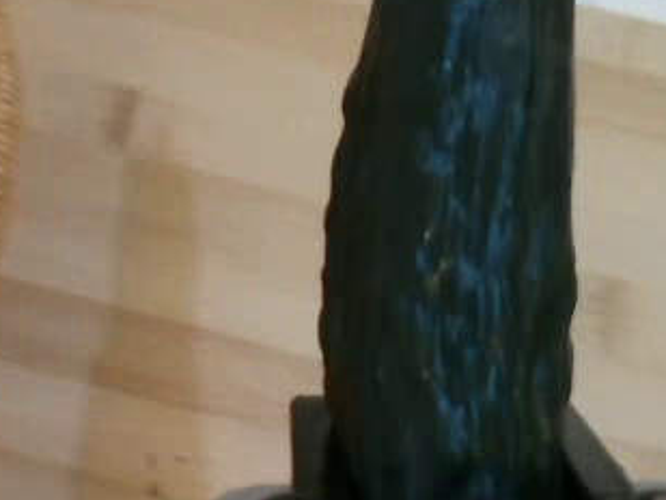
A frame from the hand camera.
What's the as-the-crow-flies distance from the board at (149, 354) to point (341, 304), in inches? Somewhere around 8.4in.
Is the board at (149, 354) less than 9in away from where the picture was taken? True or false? False
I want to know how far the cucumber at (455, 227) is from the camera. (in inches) Estimated at 6.0in.
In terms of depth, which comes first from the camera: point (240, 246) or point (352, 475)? The nearer one is point (352, 475).
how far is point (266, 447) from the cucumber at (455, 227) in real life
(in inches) I get 8.6in.
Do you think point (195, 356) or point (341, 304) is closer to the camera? Point (341, 304) is closer to the camera.
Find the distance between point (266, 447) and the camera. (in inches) It's about 14.2in away.
